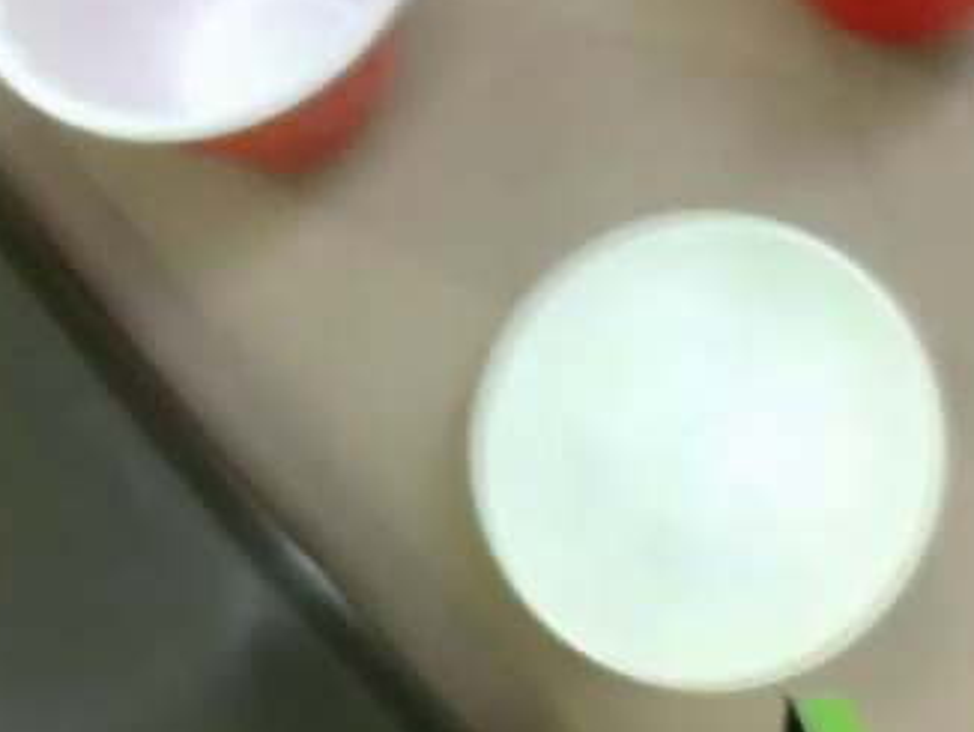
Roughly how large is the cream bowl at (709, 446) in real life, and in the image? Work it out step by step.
Physical size ≈ 11.3 cm
Edge pixels: (708, 213), (708, 691)
Size in the image = 691 − 213 = 478 px
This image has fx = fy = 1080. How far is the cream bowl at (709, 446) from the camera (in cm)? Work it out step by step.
Depth = focal length × physical size ÷ size in the image = 1080 × 11.3 ÷ 478 = 25.5 cm
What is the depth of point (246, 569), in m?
0.294
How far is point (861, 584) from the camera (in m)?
0.243
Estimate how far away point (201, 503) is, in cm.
29.5
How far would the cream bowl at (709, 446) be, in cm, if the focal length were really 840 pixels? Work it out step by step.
Depth = focal length × physical size ÷ size in the image = 840 × 11.3 ÷ 478 = 19.9 cm
